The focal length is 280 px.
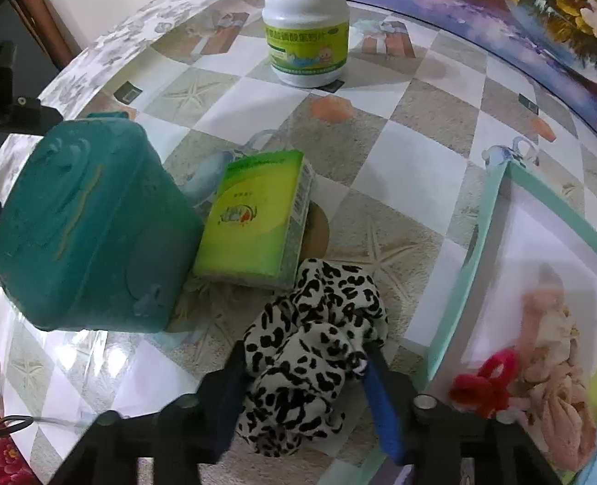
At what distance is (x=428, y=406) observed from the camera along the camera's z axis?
6.7 cm

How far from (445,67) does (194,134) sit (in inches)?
8.94

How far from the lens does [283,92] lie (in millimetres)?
192

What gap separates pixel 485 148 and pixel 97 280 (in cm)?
23.5

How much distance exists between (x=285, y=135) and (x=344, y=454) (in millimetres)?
189

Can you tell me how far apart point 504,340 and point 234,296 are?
0.493 ft

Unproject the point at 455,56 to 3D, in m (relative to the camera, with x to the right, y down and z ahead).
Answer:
(0.156, -0.196, 0.209)

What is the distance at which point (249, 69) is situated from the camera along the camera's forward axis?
0.680 ft

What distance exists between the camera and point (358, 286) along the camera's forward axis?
12.4 centimetres

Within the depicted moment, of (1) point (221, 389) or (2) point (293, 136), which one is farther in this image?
(2) point (293, 136)

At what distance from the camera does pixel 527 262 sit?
13.1 centimetres

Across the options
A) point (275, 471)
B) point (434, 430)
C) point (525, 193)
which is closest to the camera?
point (434, 430)

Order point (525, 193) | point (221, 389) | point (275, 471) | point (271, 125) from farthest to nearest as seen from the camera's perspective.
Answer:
point (271, 125) > point (525, 193) > point (275, 471) > point (221, 389)

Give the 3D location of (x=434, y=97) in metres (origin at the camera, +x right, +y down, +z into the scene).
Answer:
(0.106, -0.118, 0.185)

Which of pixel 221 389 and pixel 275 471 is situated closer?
pixel 221 389

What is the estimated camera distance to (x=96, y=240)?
2.80 inches

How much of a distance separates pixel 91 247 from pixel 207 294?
0.079 meters

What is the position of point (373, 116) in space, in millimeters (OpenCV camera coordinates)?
(51, -89, 178)

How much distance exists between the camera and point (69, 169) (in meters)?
0.069

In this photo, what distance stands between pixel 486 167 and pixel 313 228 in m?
0.130

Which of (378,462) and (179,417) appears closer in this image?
(179,417)

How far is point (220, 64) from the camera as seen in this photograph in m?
0.213

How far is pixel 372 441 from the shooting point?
0.110 meters
